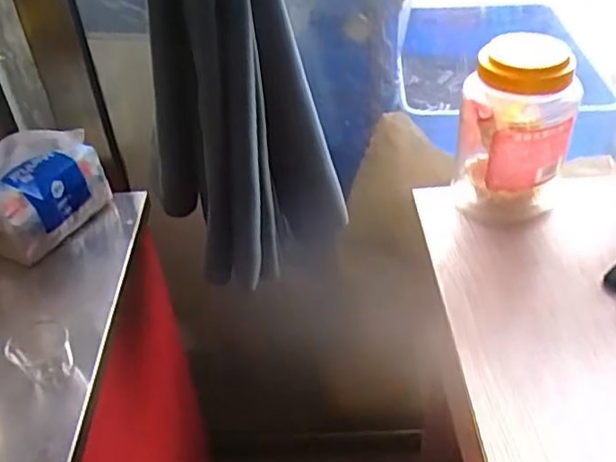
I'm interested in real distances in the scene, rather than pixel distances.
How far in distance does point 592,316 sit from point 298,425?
0.868 m

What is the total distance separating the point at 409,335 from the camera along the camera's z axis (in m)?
1.186

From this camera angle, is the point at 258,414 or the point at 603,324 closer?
the point at 603,324

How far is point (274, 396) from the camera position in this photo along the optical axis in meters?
1.312

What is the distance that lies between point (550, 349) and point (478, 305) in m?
0.078

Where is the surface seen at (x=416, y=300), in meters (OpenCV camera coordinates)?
(0.196, 0.126, 1.154)

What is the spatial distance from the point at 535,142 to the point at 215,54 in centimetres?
33.6

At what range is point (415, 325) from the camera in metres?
1.171

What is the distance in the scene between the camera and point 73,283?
745mm

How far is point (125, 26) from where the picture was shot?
1090mm

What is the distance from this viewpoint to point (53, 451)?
558 millimetres

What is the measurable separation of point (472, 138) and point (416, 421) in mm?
737

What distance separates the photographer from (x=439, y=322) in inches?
45.68

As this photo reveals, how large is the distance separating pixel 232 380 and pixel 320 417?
197mm

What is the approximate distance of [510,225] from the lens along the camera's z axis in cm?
67.0

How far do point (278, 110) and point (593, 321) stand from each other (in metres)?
0.435

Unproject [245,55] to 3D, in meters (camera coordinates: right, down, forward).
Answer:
(-0.065, -0.182, 0.670)

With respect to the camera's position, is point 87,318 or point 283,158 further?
point 283,158

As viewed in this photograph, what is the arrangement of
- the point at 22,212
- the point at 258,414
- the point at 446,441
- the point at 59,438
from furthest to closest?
the point at 258,414 > the point at 446,441 > the point at 22,212 > the point at 59,438

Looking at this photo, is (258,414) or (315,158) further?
(258,414)

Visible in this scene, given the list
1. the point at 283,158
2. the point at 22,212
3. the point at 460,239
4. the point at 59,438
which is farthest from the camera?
the point at 283,158

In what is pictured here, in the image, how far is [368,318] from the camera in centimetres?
119.4

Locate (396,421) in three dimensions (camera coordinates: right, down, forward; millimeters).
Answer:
(174, 372, 1248)
